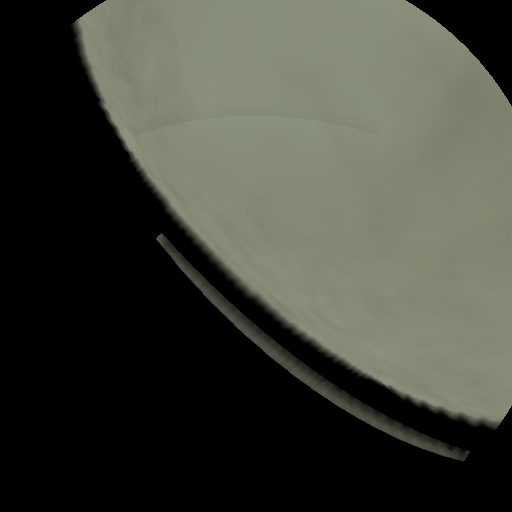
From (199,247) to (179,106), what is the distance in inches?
8.74

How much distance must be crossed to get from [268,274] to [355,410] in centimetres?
111.2

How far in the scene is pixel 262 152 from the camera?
13.3 centimetres

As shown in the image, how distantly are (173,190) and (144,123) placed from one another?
225 millimetres

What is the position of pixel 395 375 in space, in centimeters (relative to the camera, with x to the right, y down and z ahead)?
(35.6, 30.5, 28.3)

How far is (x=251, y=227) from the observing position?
268 millimetres

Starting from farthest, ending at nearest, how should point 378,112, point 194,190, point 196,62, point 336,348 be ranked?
point 336,348 → point 194,190 → point 196,62 → point 378,112

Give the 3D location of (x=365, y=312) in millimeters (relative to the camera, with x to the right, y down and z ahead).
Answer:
(149, 77, 203)

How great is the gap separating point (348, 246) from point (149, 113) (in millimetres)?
346

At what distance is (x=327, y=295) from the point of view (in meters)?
0.25

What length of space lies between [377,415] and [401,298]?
4.031 feet

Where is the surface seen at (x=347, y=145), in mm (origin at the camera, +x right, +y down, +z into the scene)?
(53, -64, 80)

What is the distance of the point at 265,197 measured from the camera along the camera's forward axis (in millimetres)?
183

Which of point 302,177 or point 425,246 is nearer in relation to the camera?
point 425,246

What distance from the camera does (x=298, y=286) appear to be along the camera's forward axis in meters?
0.32

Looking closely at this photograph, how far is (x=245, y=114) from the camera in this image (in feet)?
0.36

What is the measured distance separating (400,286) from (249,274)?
443 millimetres

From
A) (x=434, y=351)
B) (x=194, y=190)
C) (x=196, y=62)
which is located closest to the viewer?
(x=196, y=62)

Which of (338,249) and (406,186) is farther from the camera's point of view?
(338,249)

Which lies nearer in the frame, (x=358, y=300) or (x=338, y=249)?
(x=338, y=249)

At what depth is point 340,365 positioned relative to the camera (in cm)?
1.8

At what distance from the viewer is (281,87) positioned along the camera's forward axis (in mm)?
73

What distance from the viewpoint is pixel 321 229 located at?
0.518 feet
